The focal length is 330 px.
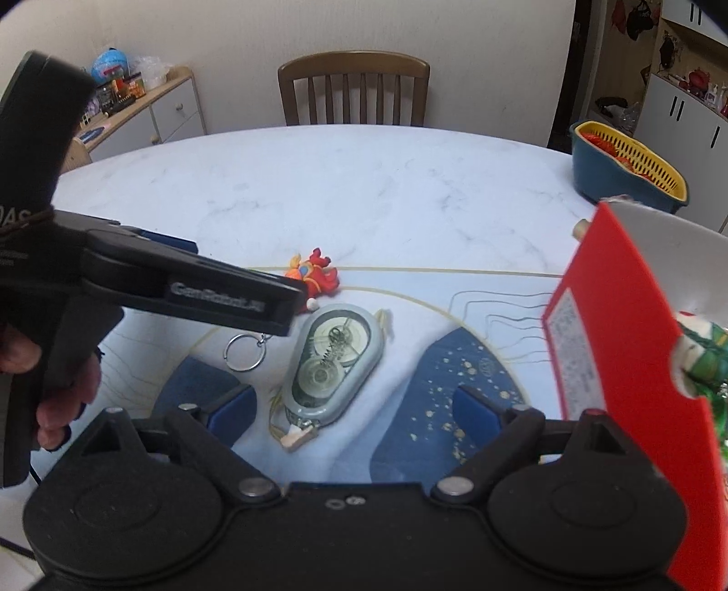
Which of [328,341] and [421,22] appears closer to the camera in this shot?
[328,341]

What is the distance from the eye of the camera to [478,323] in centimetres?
23.3

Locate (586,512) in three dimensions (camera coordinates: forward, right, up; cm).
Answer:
(4.2, 4.1, -3.6)

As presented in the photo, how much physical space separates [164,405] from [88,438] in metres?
0.15

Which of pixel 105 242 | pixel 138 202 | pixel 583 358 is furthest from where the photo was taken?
pixel 138 202

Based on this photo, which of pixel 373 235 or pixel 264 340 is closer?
pixel 264 340

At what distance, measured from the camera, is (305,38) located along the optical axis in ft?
2.65

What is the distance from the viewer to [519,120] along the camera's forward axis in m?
1.00

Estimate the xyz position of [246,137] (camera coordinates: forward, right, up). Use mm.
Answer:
(445, -165, 260)

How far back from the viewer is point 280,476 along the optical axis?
6.70 inches

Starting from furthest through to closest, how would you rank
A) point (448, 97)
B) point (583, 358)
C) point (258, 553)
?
point (448, 97), point (583, 358), point (258, 553)

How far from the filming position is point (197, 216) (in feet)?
1.06

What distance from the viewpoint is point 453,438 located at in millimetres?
182

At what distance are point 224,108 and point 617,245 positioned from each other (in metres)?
1.25

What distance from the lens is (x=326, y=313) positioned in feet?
0.73

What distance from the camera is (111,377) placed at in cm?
20.6

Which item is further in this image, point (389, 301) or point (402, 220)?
point (402, 220)

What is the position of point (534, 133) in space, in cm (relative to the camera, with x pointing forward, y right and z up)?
(103.6, 67.8, 67.3)

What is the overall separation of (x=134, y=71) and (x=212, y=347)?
1132mm

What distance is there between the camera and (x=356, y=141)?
41.5 cm

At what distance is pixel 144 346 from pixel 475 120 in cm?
122.1

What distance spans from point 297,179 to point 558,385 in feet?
1.07

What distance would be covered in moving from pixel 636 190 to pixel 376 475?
38.4 centimetres
